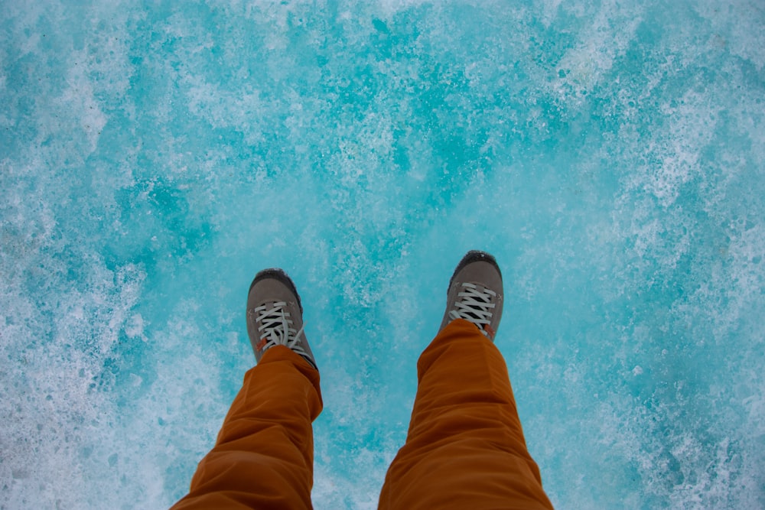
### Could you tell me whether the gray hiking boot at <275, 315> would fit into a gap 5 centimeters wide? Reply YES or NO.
NO

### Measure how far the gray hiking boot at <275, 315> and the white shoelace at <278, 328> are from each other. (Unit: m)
0.024 meters

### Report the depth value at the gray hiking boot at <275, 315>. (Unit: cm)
94.3 centimeters

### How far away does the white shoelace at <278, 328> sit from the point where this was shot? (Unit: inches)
36.9 inches

